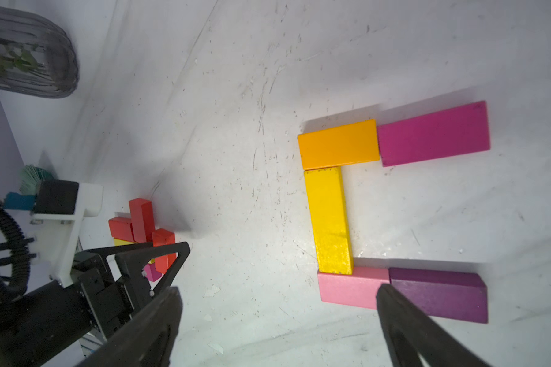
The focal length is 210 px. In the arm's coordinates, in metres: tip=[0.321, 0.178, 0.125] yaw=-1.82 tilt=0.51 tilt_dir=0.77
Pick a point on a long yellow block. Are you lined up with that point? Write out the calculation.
Long yellow block: at (324, 187)
Spot straight below the gripper: (325, 220)
Offset right in the picture: about -0.002 m
Offset up in the picture: about 0.028 m
Picture right, in the arm's axes = (cos(yaw), sin(yaw)) = (cos(-1.82), sin(-1.82)) = (-0.247, -0.969)
Picture up, in the arm's axes = (-sin(yaw), cos(yaw)) = (0.969, -0.247)
Move = offset right * picture right + offset up * picture up = -0.002 * (-0.247, -0.969) + 0.028 * (0.969, -0.247) = (0.028, -0.005) m
Goal = tip + move = (0.321, 0.178) + (0.028, -0.005) = (0.349, 0.173) m
Distance to move = sqrt(0.028^2 + (-0.005)^2) = 0.028 m
Lined up (within 0.02 m)? 0.028 >= 0.02, so no
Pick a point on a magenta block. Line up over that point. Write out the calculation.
Magenta block: at (449, 133)
Spot straight below the gripper: (325, 220)
Offset right in the picture: about 0.076 m
Offset up in the picture: about 0.070 m
Picture right, in the arm's axes = (cos(yaw), sin(yaw)) = (cos(-1.82), sin(-1.82)) = (-0.247, -0.969)
Picture up, in the arm's axes = (-sin(yaw), cos(yaw)) = (0.969, -0.247)
Move = offset right * picture right + offset up * picture up = 0.076 * (-0.247, -0.969) + 0.070 * (0.969, -0.247) = (0.049, -0.091) m
Goal = tip + move = (0.321, 0.178) + (0.049, -0.091) = (0.370, 0.087) m
Distance to move = sqrt(0.049^2 + (-0.091)^2) = 0.103 m
Lined up before the move (within 0.02 m)? 0.103 >= 0.02, so no
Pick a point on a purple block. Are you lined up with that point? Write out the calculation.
Purple block: at (449, 294)
Spot straight below the gripper: (325, 220)
Offset right in the picture: about 0.093 m
Offset up in the picture: about -0.039 m
Picture right, in the arm's axes = (cos(yaw), sin(yaw)) = (cos(-1.82), sin(-1.82)) = (-0.247, -0.969)
Picture up, in the arm's axes = (-sin(yaw), cos(yaw)) = (0.969, -0.247)
Move = offset right * picture right + offset up * picture up = 0.093 * (-0.247, -0.969) + (-0.039) * (0.969, -0.247) = (-0.061, -0.080) m
Goal = tip + move = (0.321, 0.178) + (-0.061, -0.080) = (0.260, 0.098) m
Distance to move = sqrt((-0.061)^2 + (-0.080)^2) = 0.101 m
Lined up (within 0.02 m)? 0.101 >= 0.02, so no
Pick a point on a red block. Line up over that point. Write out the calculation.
Red block: at (140, 207)
Spot straight below the gripper: (325, 220)
Offset right in the picture: about -0.258 m
Offset up in the picture: about -0.025 m (measured parallel to the ground, though from here the point appears above the landing spot)
Picture right, in the arm's axes = (cos(yaw), sin(yaw)) = (cos(-1.82), sin(-1.82)) = (-0.247, -0.969)
Picture up, in the arm's axes = (-sin(yaw), cos(yaw)) = (0.969, -0.247)
Move = offset right * picture right + offset up * picture up = -0.258 * (-0.247, -0.969) + (-0.025) * (0.969, -0.247) = (0.040, 0.256) m
Goal = tip + move = (0.321, 0.178) + (0.040, 0.256) = (0.361, 0.434) m
Distance to move = sqrt(0.040^2 + 0.256^2) = 0.259 m
Lined up before the move (within 0.02 m)? 0.259 >= 0.02, so no
